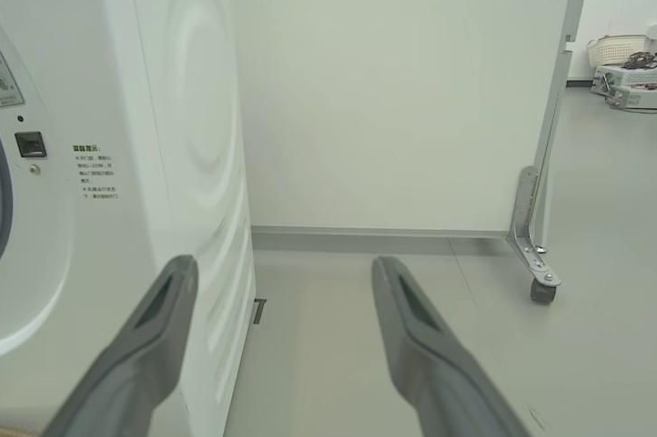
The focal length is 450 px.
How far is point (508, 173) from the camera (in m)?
0.931
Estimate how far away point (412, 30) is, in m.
0.827
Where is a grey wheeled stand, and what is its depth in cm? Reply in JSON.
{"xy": [544, 286], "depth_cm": 86.6}
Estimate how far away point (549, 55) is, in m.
0.815
